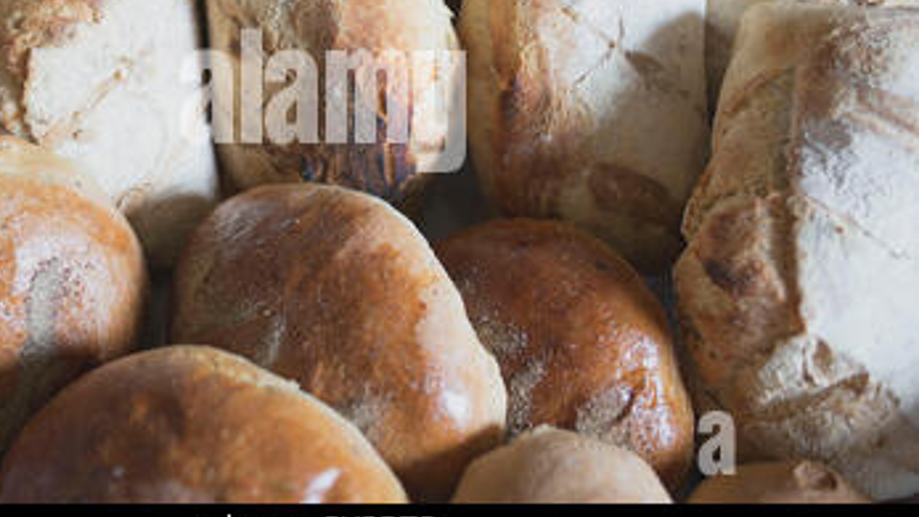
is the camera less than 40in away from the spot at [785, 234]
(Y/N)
Y
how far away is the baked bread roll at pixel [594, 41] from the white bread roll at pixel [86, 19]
approximately 8.8in
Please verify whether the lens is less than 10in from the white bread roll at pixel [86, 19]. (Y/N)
N
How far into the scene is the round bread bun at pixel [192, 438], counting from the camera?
approximately 19.3in
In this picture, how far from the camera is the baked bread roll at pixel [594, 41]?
approximately 25.4in
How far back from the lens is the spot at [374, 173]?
approximately 25.1in
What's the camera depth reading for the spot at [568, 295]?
approximately 23.0in
